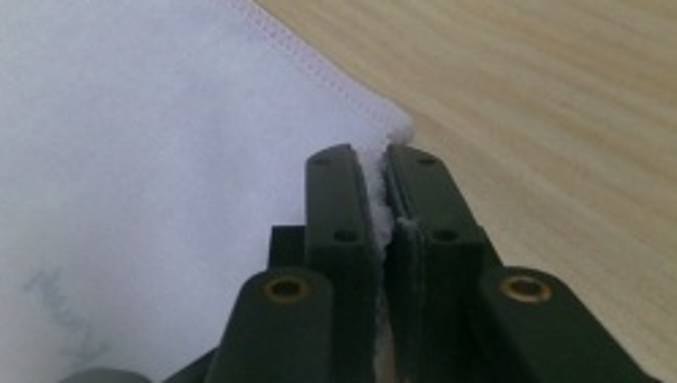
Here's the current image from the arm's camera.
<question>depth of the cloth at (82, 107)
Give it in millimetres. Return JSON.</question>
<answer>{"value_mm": 150}</answer>
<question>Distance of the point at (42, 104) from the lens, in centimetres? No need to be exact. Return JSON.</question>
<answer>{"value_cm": 15}</answer>
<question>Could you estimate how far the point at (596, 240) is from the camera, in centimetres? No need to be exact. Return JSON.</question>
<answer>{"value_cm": 12}</answer>
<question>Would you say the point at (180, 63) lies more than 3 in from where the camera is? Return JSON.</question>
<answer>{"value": true}</answer>
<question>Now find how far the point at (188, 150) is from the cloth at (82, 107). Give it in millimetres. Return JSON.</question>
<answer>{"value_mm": 38}</answer>
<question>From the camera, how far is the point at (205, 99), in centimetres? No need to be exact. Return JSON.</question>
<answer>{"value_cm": 14}</answer>
